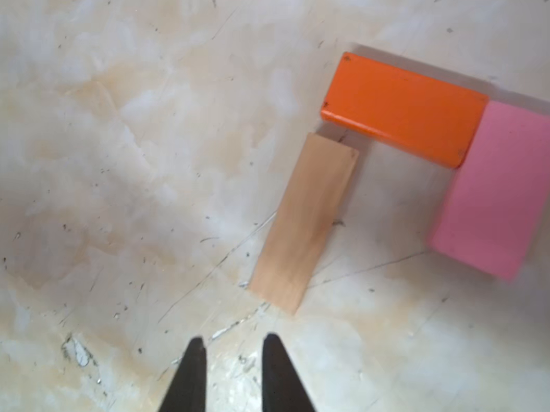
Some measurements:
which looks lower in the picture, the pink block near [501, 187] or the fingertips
the fingertips

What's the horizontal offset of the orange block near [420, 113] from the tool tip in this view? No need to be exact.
79 mm right

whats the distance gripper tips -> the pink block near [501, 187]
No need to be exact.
118 mm

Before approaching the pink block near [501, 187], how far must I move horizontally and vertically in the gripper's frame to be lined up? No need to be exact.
103 mm right, 21 mm up

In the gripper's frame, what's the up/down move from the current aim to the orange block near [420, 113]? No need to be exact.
40 mm up

